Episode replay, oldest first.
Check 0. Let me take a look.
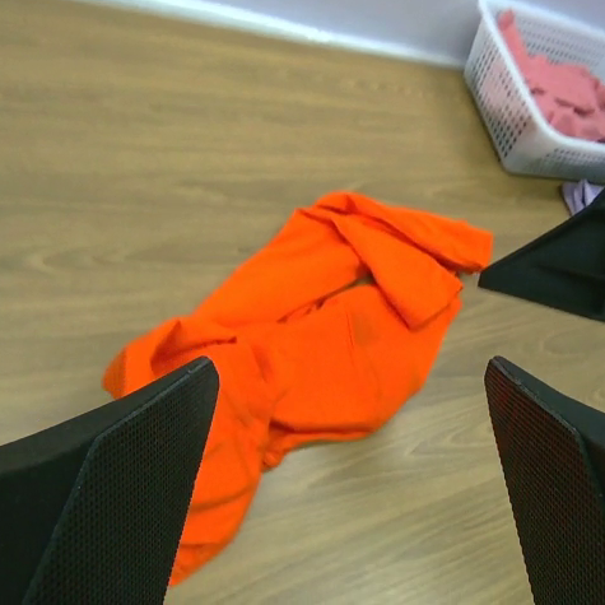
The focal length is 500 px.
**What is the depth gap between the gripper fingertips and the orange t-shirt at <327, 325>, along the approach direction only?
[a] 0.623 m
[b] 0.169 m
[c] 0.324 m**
b

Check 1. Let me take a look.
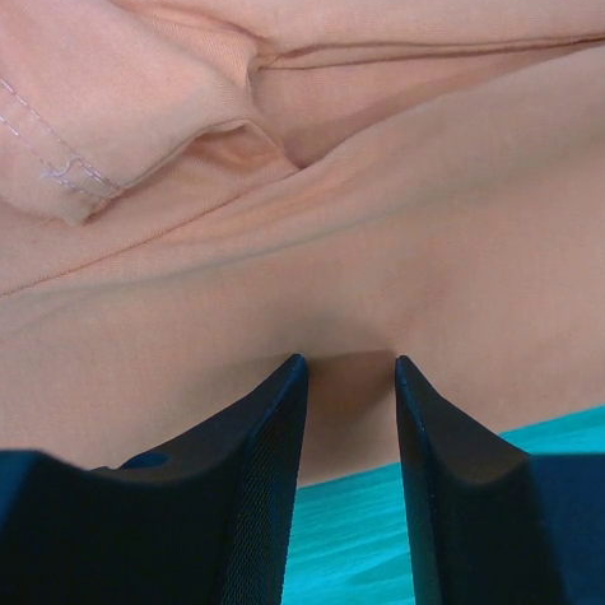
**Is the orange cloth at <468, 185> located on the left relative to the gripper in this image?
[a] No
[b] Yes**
a

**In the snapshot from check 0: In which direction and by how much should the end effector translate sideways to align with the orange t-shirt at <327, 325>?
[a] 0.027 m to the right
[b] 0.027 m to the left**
b

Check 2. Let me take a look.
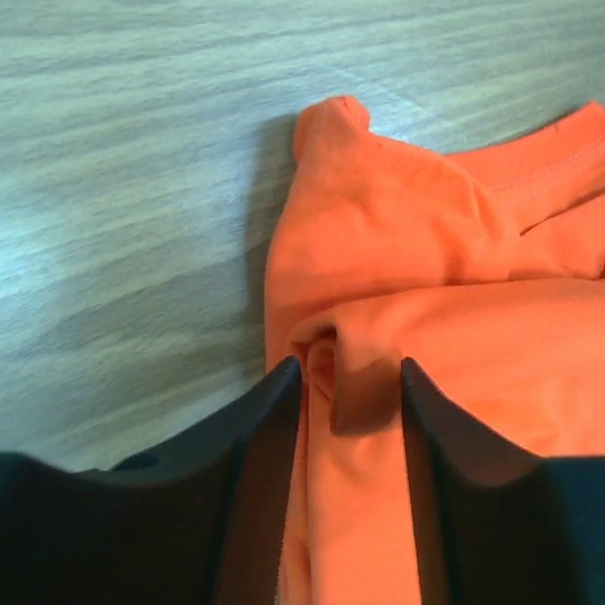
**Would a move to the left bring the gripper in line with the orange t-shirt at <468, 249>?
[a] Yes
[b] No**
b

